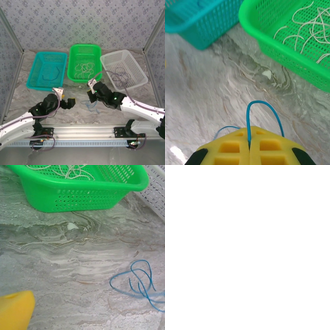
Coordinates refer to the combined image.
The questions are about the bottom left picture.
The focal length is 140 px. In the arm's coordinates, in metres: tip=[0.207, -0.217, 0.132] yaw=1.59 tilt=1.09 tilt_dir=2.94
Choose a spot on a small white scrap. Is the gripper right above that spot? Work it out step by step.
Small white scrap: at (71, 226)
Spot straight below the gripper: (67, 318)
Error right in the picture ≈ -0.014 m (measured in the arm's xy plane; from this camera angle, the point appears right of the landing spot)
Error up in the picture ≈ 0.158 m
Picture right, in the arm's axes = (cos(yaw), sin(yaw)) = (cos(1.59), sin(1.59)) = (-0.019, 1.000)
Picture up, in the arm's axes = (-sin(yaw), cos(yaw)) = (-1.000, -0.019)
Move = error right × picture right + error up × picture up = -0.014 × (-0.019, 1.000) + 0.158 × (-1.000, -0.019) = (-0.158, -0.017) m
New position = tip + move = (0.207, -0.217) + (-0.158, -0.017) = (0.049, -0.234) m
Distance to move = √((-0.158)² + (-0.017)²) = 0.159 m
Lined up (within 0.02 m)? 0.159 ≥ 0.02, so no
